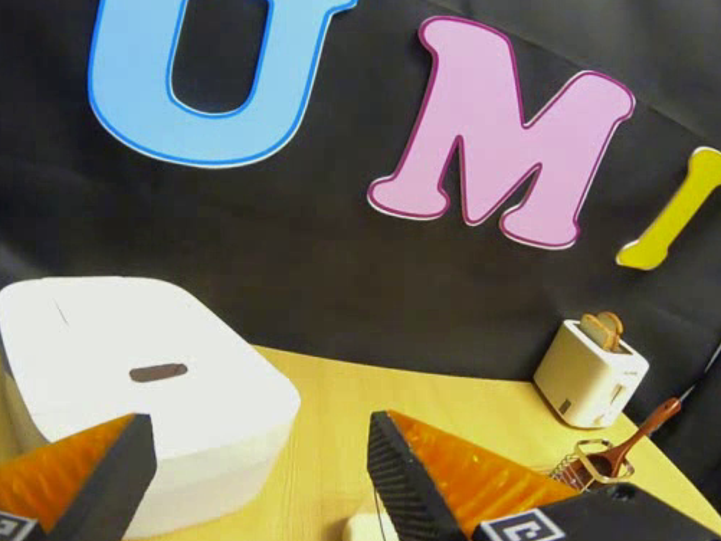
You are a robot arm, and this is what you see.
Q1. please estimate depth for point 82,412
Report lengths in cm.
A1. 27.0 cm

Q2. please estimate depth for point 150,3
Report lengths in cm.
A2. 41.7 cm

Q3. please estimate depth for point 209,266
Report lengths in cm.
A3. 64.5 cm

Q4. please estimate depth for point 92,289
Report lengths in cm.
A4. 44.5 cm

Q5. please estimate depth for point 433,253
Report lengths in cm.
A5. 67.7 cm

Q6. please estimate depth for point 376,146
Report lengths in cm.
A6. 56.7 cm

